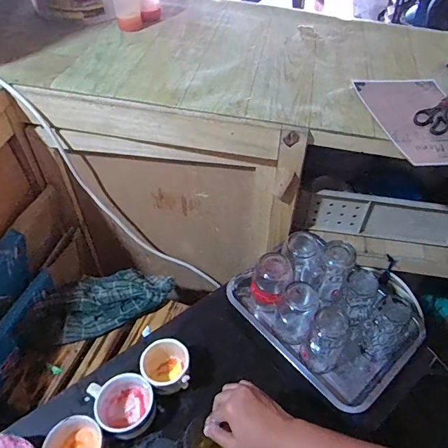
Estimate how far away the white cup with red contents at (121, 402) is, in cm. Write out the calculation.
Endpoints: (86, 392), (154, 392)
Actual span ≈ 10.8 cm
Apparent span = 154 - 86 = 68 px
Focal length ≈ 400 px
Distance from the camera = focal length * actual span / apparent span = 400 * 10.8 / 68 = 63.5 cm
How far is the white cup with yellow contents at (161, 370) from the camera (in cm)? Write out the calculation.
Endpoints: (164, 338), (164, 395)
Actual span ≈ 9.7 cm
Apparent span = 395 - 338 = 57 px
Distance from the camera = focal length * actual span / apparent span = 400 * 9.7 / 57 = 68.1 cm
